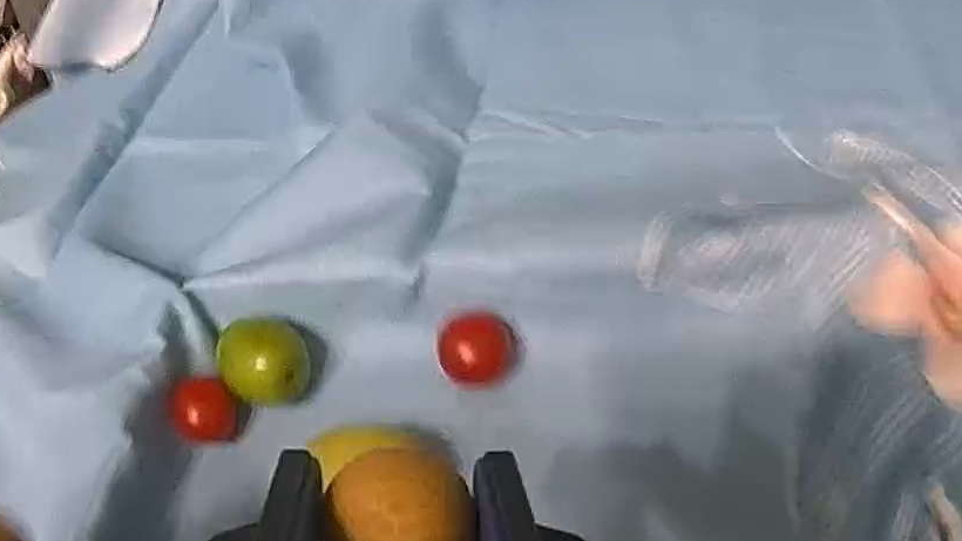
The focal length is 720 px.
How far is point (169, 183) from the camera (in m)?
0.392
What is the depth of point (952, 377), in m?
0.167
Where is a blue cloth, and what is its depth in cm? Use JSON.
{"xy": [729, 148], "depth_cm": 29.4}
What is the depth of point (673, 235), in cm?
24.0
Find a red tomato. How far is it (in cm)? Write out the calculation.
Position in the image: (474, 344)
Endpoints: (438, 349), (514, 349)
Apparent size = 514 - 438 = 76 px
Physical size ≈ 2.7 cm
Depth = focal length * physical size / apparent size = 720 * 2.7 / 76 = 25.6 cm
